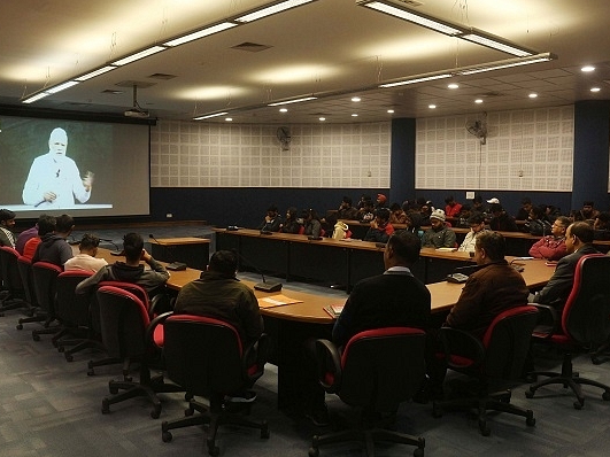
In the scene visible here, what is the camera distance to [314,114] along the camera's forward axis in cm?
1441

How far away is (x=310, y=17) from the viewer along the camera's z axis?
5957mm

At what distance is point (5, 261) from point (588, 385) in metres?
5.78

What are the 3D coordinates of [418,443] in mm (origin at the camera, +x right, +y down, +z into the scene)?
(610, 1155, 3107)

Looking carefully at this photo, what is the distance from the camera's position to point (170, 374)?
3158 millimetres

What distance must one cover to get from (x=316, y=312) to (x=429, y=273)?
12.0 ft

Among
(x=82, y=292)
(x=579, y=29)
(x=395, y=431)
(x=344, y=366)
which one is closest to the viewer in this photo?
(x=344, y=366)

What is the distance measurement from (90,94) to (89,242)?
7.33 metres

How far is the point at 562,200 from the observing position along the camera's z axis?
12797mm

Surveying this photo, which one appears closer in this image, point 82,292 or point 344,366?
point 344,366

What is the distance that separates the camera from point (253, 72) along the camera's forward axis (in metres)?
9.15

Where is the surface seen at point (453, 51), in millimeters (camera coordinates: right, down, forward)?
(1929, -2310, 7538)

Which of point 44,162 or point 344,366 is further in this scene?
point 44,162

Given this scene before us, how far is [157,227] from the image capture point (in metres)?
15.3

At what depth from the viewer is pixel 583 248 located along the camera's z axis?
4.20m

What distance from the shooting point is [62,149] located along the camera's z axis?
45.0 feet

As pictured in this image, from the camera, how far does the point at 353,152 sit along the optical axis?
16.5 m

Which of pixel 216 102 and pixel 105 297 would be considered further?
pixel 216 102

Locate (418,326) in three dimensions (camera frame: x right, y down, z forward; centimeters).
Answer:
(59, 51, 299)

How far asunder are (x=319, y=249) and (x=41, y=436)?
17.1 ft

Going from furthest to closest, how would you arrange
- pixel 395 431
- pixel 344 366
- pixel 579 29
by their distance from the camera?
pixel 579 29 > pixel 395 431 > pixel 344 366

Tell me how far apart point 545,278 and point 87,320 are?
12.3 feet

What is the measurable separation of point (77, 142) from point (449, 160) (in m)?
9.17
